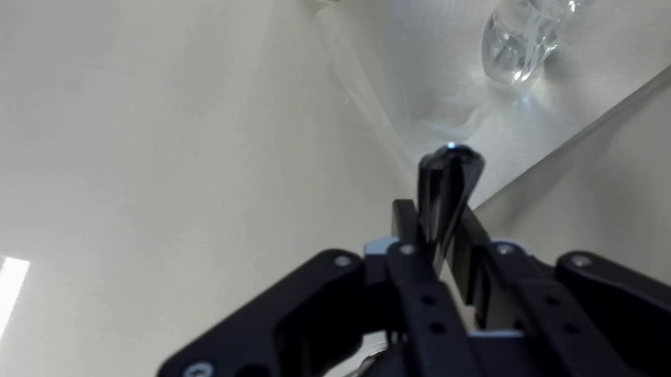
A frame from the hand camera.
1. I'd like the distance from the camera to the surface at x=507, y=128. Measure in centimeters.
The surface at x=507, y=128 sits about 32.3 centimeters away.
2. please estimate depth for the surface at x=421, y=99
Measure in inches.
The surface at x=421, y=99 sits about 12.8 inches away.
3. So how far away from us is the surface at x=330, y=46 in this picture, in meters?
Depth: 0.326 meters.
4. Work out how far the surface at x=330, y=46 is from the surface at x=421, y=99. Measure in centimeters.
Looks like 7.6 centimeters.
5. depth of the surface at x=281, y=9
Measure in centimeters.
About 34.0 centimeters.
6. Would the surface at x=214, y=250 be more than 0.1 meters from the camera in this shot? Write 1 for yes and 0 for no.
1
